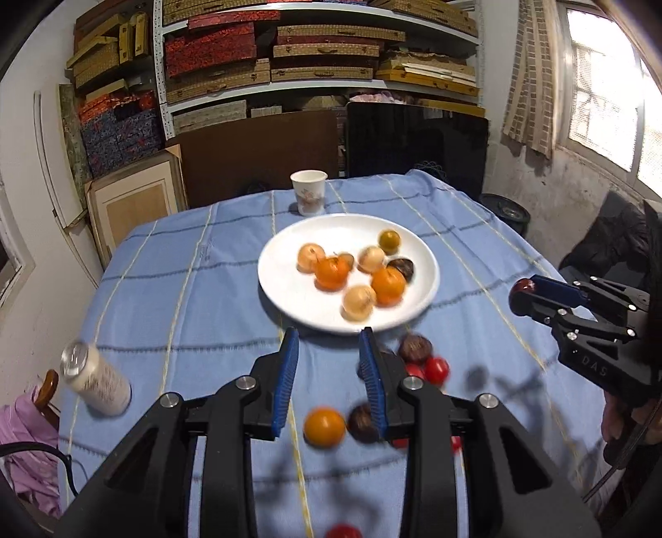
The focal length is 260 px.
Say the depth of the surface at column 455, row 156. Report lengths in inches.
51.3 inches
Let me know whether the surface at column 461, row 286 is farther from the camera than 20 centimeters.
yes
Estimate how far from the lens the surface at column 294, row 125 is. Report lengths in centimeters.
112.1 centimeters
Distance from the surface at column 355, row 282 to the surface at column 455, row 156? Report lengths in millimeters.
1409 millimeters
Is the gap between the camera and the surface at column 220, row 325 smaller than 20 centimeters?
no
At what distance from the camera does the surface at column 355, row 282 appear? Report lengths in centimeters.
36.0 centimeters
